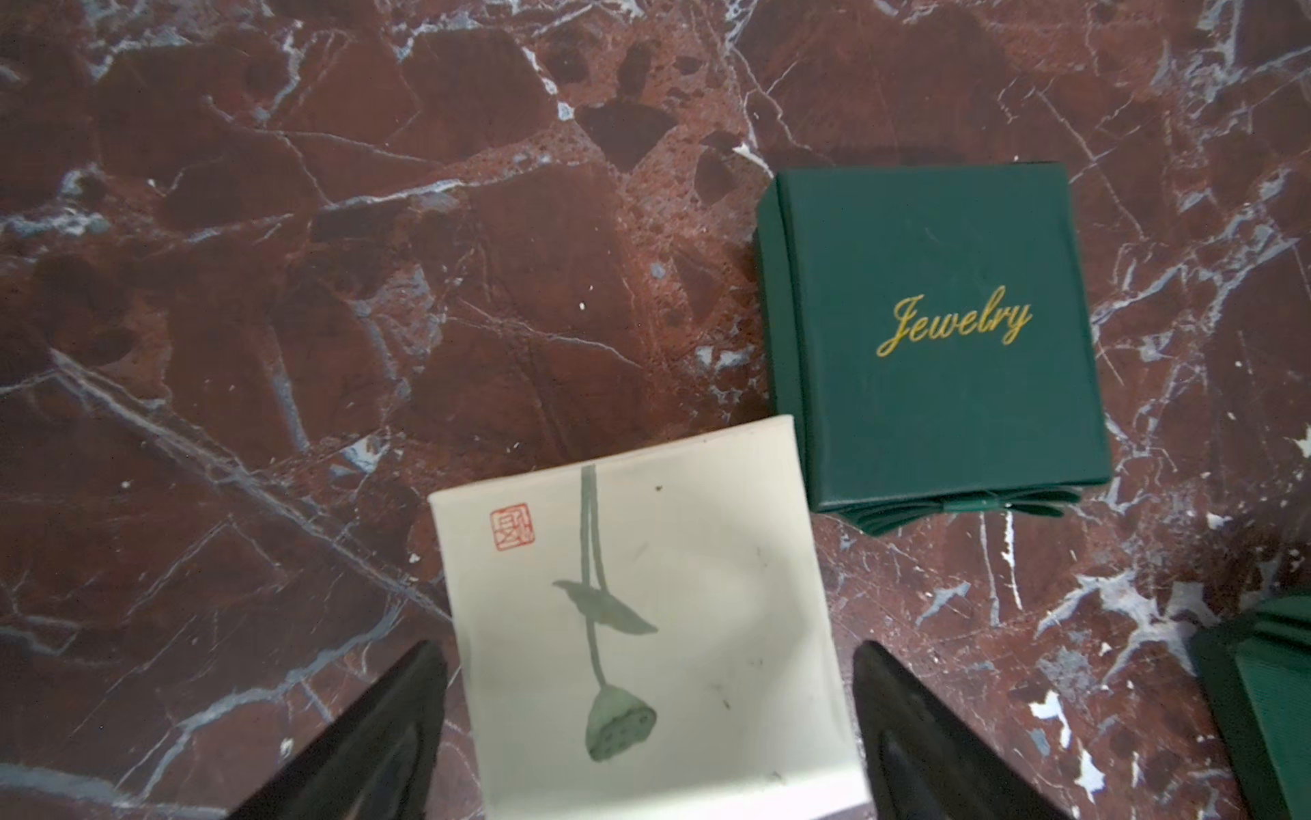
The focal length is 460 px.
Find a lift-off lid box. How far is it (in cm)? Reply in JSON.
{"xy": [638, 639], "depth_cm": 10.6}
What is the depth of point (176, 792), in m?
0.126
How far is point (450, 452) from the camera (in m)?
0.141
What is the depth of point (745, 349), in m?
0.152
